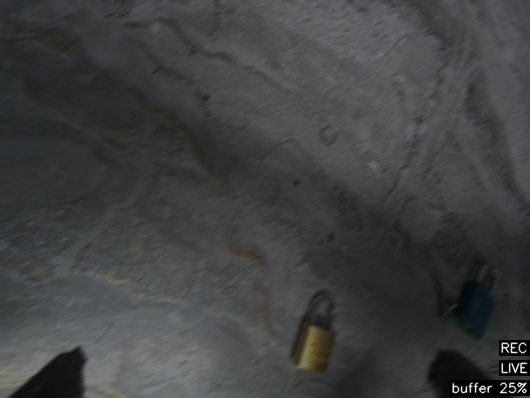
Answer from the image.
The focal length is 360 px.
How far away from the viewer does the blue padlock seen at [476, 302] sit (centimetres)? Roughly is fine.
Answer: about 32 centimetres
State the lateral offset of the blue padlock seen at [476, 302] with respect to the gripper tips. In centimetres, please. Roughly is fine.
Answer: 19 centimetres right
